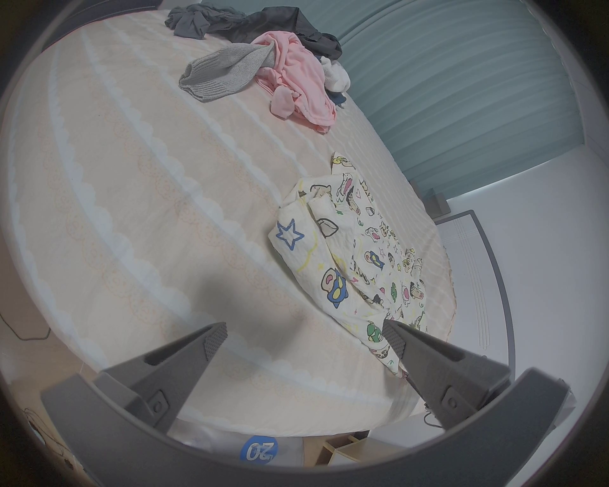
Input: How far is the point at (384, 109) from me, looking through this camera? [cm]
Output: 101.4
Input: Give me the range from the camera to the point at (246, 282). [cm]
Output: 14.0
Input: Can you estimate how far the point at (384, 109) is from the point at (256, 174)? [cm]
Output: 148.0
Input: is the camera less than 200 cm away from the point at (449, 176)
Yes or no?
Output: yes
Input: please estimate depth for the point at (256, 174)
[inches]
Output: 7.2
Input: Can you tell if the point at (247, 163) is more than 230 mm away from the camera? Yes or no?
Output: no
